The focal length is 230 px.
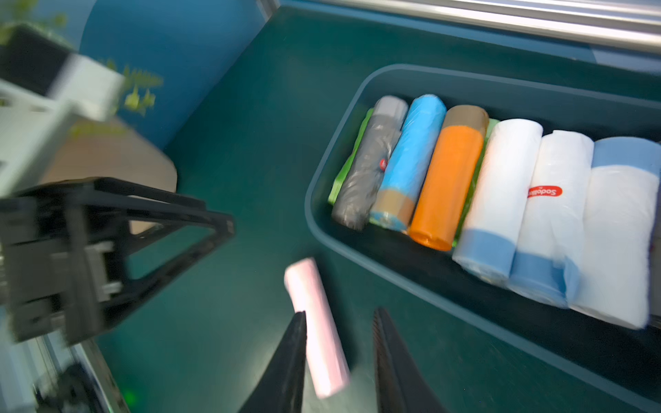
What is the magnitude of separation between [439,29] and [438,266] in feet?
1.27

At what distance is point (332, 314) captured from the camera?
294mm

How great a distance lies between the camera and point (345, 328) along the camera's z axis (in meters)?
0.28

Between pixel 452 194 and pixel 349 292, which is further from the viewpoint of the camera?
pixel 349 292

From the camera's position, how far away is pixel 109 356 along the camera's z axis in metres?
0.36

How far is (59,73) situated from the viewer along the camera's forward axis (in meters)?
0.12

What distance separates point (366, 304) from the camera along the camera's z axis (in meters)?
0.29

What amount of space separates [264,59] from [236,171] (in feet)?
0.88

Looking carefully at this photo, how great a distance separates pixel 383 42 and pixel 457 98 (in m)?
0.21

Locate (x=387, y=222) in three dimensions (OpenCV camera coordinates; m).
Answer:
(0.064, 0.024, 0.249)

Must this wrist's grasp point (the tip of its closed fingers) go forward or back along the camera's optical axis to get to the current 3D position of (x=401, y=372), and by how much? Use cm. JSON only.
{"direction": "back", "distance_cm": 2.8}

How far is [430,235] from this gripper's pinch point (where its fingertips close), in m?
0.15

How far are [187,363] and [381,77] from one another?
1.505 ft

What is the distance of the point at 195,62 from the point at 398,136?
47.7 centimetres

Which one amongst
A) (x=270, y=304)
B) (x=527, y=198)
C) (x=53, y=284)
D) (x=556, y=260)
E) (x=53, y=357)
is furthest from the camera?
(x=53, y=357)

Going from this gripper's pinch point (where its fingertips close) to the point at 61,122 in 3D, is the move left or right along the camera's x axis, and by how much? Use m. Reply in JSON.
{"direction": "left", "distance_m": 0.145}

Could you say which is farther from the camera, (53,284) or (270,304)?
(270,304)

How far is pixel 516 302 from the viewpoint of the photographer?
0.809ft

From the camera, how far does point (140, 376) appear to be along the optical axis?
1.093 ft

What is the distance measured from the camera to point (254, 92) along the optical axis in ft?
1.61

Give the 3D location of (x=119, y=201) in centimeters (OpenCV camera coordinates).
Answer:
(-10.3, 0.2, 11.4)

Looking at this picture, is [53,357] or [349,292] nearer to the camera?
[349,292]

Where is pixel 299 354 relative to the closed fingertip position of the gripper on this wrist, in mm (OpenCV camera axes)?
(-16, 3, -8)

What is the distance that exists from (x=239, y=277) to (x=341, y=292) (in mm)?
158

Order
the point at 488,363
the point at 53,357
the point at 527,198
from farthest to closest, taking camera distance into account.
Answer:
the point at 53,357 → the point at 488,363 → the point at 527,198

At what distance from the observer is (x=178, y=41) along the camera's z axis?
459mm

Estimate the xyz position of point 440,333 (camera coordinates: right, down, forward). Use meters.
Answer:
(0.125, 0.141, 0.259)
